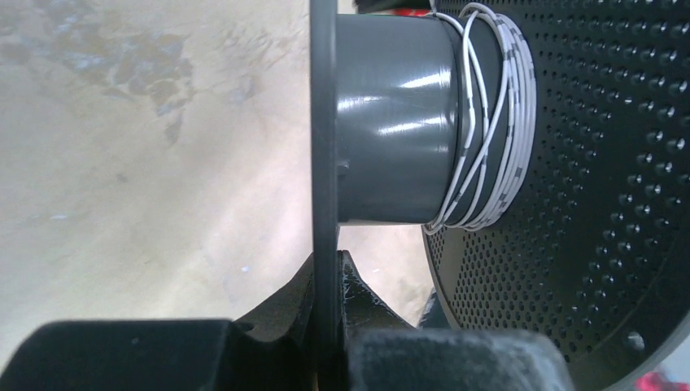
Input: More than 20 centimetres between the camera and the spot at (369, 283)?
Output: Yep
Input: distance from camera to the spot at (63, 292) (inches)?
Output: 10.5 inches
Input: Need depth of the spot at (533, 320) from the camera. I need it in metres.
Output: 0.110 metres
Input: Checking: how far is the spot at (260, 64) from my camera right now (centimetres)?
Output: 40.4 centimetres
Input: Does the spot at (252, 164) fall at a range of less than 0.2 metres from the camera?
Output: Nope
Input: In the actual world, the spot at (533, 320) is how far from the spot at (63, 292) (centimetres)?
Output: 32.2 centimetres
